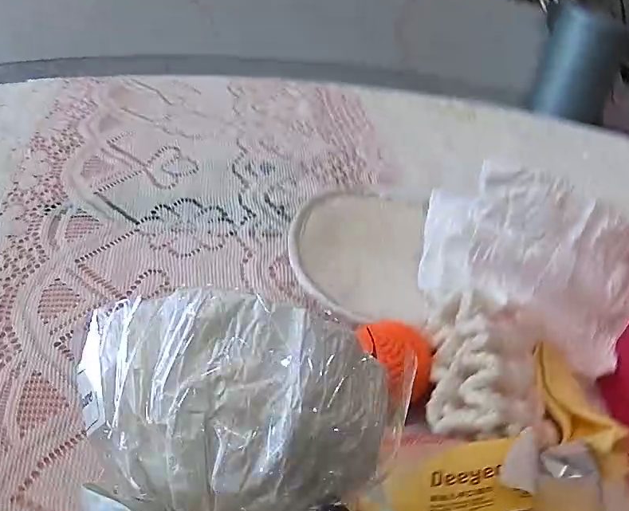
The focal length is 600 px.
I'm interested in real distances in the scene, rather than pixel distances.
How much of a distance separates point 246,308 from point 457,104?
0.55 m

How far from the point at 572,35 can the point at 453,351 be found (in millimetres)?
1663

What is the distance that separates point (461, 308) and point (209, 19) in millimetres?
1544

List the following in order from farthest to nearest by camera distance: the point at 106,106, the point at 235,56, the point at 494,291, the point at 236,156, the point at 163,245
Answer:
the point at 235,56 → the point at 106,106 → the point at 236,156 → the point at 163,245 → the point at 494,291

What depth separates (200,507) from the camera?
4.15 inches

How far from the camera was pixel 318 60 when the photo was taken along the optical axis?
5.658ft

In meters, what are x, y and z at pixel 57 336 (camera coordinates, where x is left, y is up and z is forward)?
(0.132, -0.039, 0.284)

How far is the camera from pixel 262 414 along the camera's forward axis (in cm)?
10.7

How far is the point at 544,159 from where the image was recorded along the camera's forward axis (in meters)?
0.55

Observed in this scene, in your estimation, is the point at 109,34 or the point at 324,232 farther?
the point at 109,34

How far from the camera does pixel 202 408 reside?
10.6 cm

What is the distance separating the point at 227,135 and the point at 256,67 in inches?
50.17

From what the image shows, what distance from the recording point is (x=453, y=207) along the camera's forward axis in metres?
0.33

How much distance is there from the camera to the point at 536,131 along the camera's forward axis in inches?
23.62

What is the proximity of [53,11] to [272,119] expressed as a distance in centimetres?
132.7

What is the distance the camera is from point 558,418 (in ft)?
0.86

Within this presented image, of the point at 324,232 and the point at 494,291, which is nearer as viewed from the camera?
the point at 494,291

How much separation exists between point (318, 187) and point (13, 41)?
1492 millimetres

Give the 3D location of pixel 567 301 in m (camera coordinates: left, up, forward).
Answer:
(-0.137, -0.020, 0.303)

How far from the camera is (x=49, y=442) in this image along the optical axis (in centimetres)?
23.7

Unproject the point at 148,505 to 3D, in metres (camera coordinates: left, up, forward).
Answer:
(0.033, -0.050, 0.109)

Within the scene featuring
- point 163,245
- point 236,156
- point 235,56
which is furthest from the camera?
point 235,56
